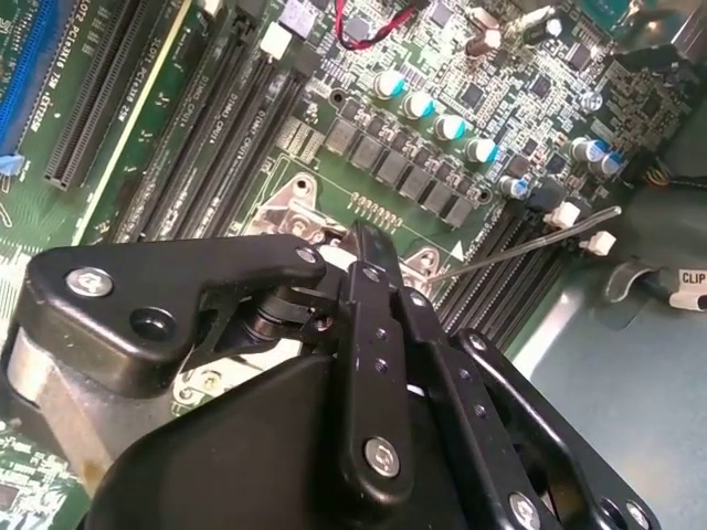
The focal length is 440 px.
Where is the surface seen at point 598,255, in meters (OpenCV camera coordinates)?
(0.101, -0.004, 0.179)

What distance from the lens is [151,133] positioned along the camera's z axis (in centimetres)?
12.8

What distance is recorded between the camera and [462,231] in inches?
6.70

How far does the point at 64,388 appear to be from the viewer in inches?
2.47

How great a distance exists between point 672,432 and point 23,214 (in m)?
0.22

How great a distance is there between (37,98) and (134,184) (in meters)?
0.04

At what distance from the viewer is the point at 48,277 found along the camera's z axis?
0.208ft

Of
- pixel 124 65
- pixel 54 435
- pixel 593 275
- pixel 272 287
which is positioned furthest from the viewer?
pixel 593 275

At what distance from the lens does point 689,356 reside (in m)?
0.14

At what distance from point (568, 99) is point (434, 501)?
15.1 centimetres

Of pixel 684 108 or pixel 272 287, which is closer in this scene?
pixel 272 287

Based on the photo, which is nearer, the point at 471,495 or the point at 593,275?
the point at 471,495

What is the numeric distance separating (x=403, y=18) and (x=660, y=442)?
158mm

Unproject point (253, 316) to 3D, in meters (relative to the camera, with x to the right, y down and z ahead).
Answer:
(-0.023, 0.012, 0.103)

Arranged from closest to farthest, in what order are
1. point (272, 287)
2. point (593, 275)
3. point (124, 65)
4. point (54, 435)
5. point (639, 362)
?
1. point (54, 435)
2. point (272, 287)
3. point (124, 65)
4. point (639, 362)
5. point (593, 275)

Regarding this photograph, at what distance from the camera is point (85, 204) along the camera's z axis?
14.5 centimetres

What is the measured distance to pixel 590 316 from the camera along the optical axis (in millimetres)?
177

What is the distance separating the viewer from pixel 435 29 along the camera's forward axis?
0.15 meters

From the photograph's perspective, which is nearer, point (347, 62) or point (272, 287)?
point (272, 287)

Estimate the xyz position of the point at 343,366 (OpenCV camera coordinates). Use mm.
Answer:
(-2, 19, 82)

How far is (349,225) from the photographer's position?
16.1 cm

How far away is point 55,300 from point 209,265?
2.9cm

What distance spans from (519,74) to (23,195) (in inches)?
6.83
